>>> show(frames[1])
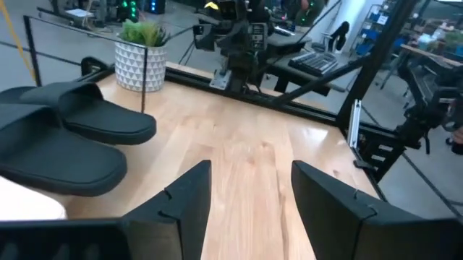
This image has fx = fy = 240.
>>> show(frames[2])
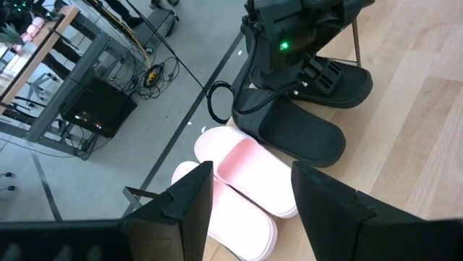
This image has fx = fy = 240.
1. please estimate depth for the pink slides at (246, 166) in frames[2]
around 40.9 cm
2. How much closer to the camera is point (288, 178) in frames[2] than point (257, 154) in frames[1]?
16.3 cm
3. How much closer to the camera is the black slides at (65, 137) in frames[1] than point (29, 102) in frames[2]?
210.0 cm
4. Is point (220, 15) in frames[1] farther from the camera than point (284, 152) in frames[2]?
yes
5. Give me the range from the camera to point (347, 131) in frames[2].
around 43.3 cm
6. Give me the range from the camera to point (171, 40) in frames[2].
around 264.9 cm
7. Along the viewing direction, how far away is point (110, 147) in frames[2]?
around 235.1 cm
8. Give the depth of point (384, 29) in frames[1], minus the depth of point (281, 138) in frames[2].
21.4 cm
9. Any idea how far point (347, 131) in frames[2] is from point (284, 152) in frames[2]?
around 13.3 cm
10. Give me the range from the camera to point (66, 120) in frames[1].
around 34.5 cm
